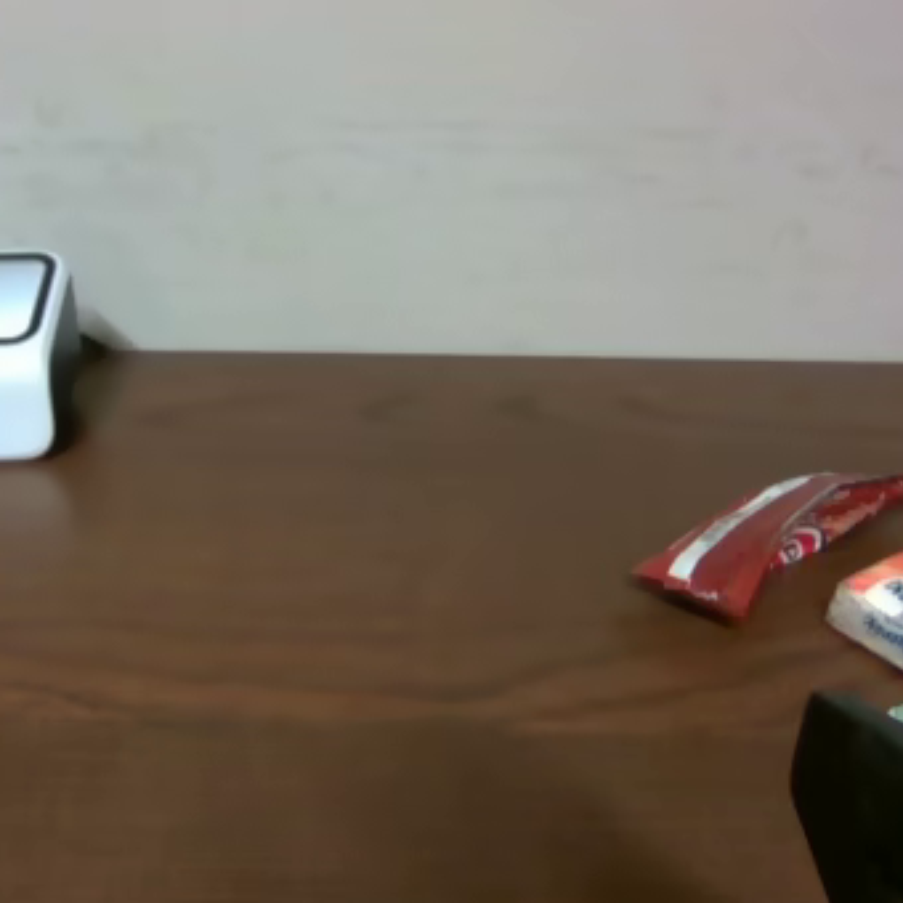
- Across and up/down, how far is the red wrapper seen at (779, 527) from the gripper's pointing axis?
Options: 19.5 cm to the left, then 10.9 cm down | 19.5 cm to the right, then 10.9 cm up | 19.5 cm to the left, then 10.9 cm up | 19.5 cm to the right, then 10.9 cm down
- 19.5 cm to the right, then 10.9 cm down
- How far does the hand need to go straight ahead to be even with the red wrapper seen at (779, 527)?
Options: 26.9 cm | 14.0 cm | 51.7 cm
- 26.9 cm
